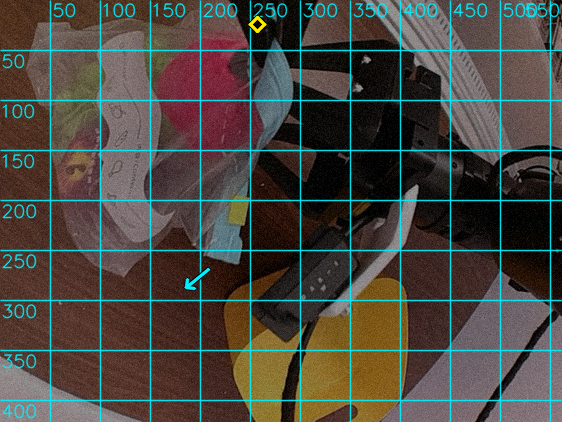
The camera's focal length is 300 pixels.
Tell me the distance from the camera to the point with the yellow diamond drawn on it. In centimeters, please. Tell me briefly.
Roughly 6.6 centimeters.
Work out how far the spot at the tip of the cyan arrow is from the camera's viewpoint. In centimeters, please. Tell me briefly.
Depth: 34.0 centimeters.
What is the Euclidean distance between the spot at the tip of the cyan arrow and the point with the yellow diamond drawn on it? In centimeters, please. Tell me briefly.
32.4 centimeters
